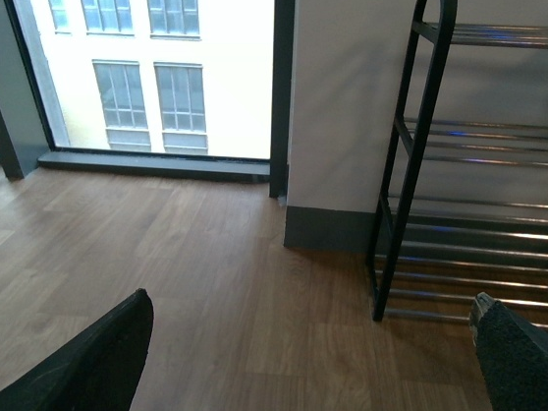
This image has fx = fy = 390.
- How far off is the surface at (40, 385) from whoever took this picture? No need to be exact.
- approximately 64 mm
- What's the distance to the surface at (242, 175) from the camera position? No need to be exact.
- approximately 1327 mm
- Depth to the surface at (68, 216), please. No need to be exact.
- approximately 1084 mm
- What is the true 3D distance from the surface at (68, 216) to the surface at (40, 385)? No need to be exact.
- approximately 1151 mm
